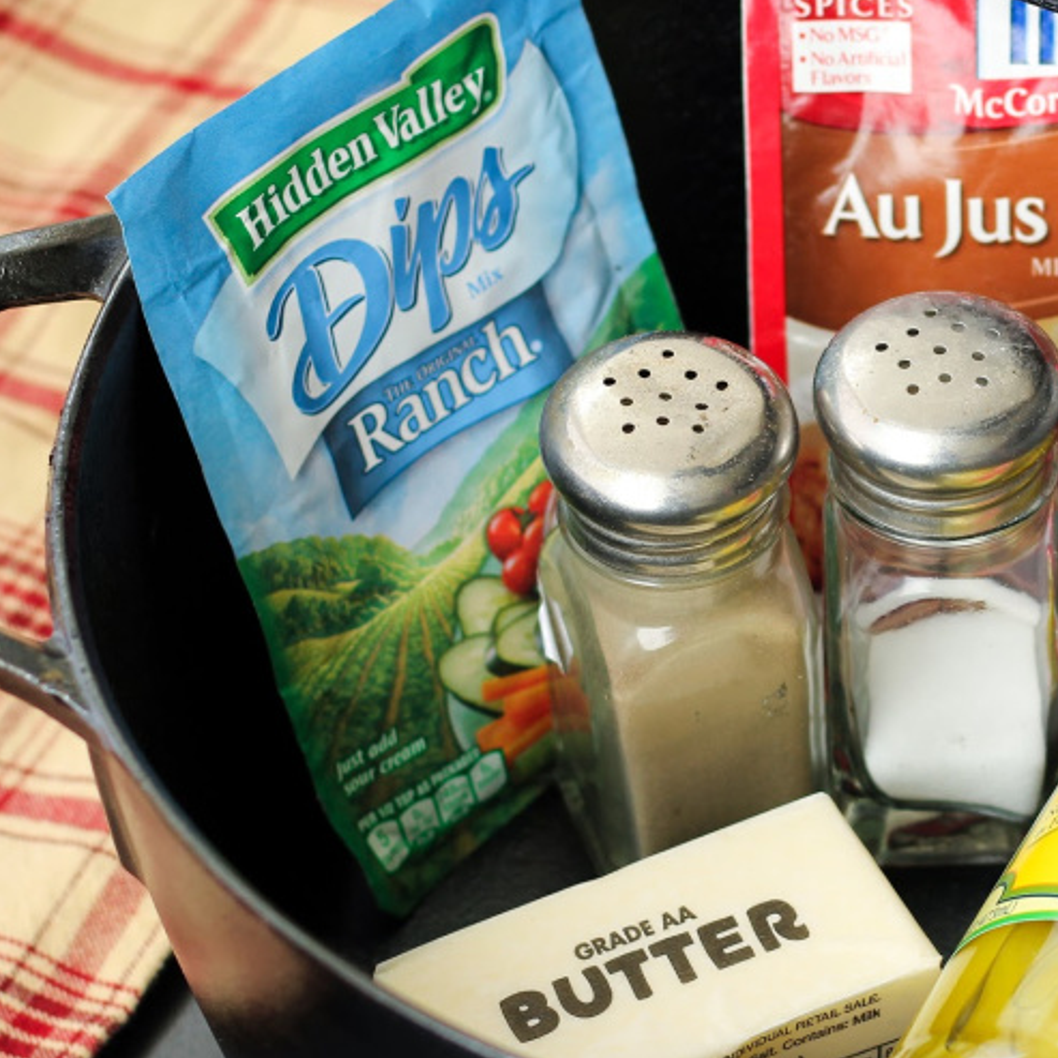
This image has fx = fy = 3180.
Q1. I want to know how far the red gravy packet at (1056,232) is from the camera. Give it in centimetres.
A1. about 59.0 centimeters

